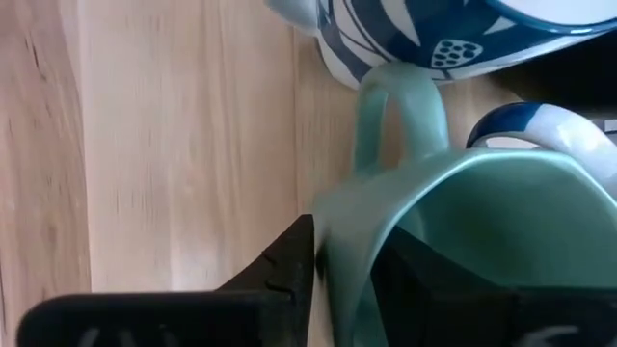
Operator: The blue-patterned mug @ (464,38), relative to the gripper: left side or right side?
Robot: Right
